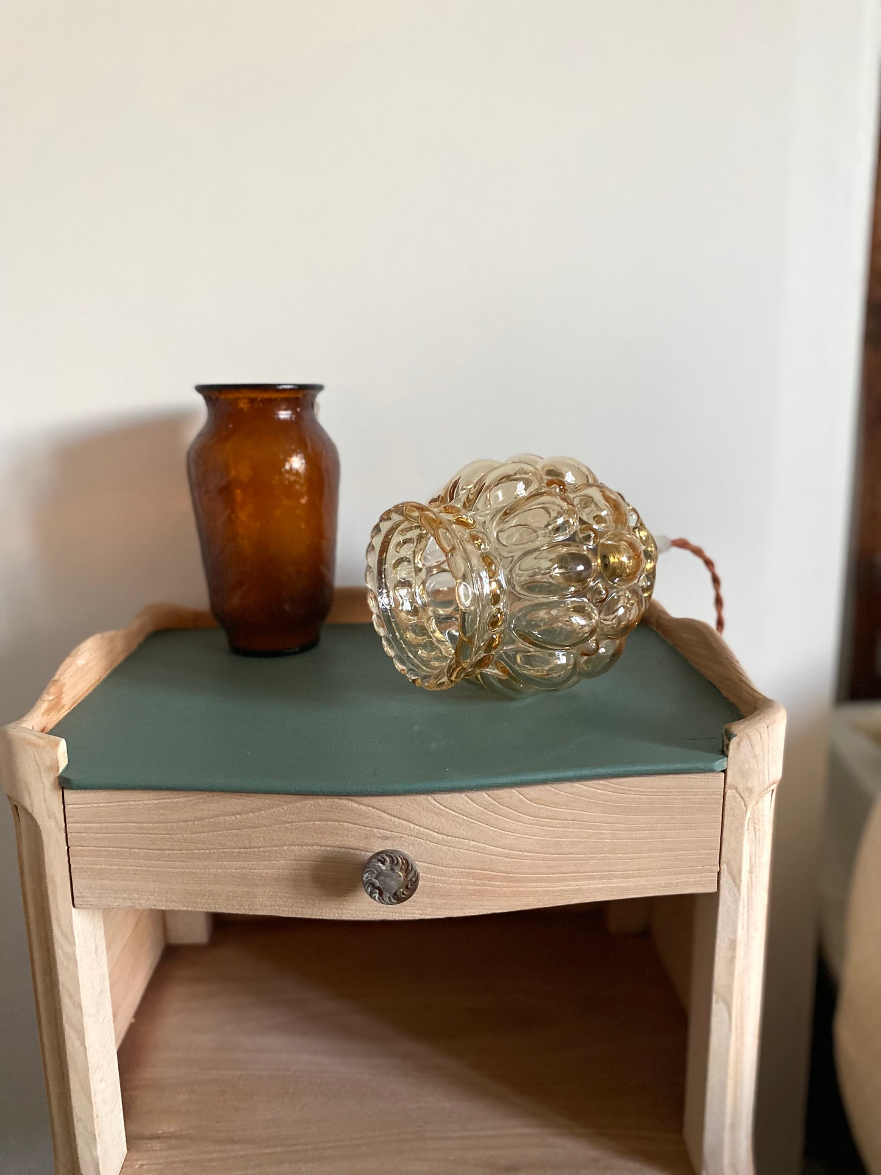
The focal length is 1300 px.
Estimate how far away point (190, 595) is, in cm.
85.9
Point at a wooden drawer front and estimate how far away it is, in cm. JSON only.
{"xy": [427, 830], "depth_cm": 60.9}
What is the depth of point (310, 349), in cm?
82.0
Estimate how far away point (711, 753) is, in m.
0.62
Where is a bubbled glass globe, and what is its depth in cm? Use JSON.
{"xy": [510, 578], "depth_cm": 67.2}
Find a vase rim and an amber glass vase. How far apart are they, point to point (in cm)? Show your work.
Vase rim: at (257, 386), depth ≈ 73.1 cm
Amber glass vase: at (267, 513), depth ≈ 75.4 cm
Gap in the image plane ≈ 7.0 cm
Depth gap = 75.4 − 73.1 = 2.3 cm
Distance = √(gap in the image plane² + depth gap²) = √(7.0² + 2.3²) = 7.4 cm
